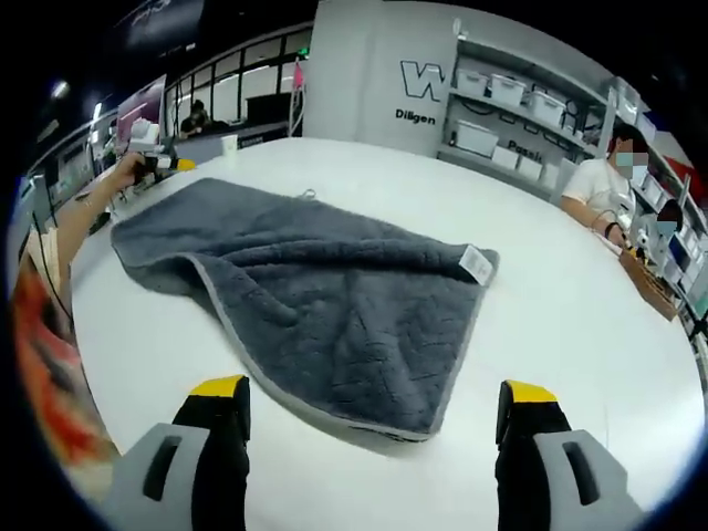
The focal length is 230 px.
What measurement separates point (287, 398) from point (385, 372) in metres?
0.080

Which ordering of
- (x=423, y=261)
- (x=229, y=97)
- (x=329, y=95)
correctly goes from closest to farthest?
(x=423, y=261) < (x=329, y=95) < (x=229, y=97)

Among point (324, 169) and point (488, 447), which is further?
point (324, 169)

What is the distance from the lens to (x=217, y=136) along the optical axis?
5.413ft

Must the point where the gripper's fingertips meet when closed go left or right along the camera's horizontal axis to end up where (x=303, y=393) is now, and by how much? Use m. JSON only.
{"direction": "left", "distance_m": 0.059}

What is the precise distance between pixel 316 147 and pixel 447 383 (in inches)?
38.01

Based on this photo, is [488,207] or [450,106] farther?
[450,106]

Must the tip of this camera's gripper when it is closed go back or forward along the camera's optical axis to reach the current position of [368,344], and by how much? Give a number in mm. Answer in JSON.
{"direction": "forward", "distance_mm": 66}

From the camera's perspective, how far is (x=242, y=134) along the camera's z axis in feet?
6.096

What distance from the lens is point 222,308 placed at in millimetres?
192

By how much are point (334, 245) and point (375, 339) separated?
0.128 m

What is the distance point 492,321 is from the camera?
9.32 inches

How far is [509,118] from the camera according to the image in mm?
1717

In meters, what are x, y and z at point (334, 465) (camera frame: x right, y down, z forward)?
(-0.021, 0.130, 0.120)

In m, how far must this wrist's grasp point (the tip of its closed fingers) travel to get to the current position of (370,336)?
0.072

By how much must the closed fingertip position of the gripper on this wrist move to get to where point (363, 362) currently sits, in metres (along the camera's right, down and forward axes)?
(-0.013, 0.016, 0.054)

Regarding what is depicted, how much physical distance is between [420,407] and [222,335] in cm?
18.4

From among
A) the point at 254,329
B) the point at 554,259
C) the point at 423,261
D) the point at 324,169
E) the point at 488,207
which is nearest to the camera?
the point at 254,329

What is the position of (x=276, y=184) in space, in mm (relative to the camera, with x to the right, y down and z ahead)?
(-208, -211, 486)

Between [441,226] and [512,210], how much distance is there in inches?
13.25

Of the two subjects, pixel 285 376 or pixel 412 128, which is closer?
pixel 285 376

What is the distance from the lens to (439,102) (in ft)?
6.326

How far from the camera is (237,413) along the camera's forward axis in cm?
7.2

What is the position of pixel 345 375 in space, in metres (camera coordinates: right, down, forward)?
(-0.016, 0.079, 0.171)

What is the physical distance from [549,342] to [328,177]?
56.1cm

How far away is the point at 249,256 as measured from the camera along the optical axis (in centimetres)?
25.7

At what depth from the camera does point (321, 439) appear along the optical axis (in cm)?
13.4
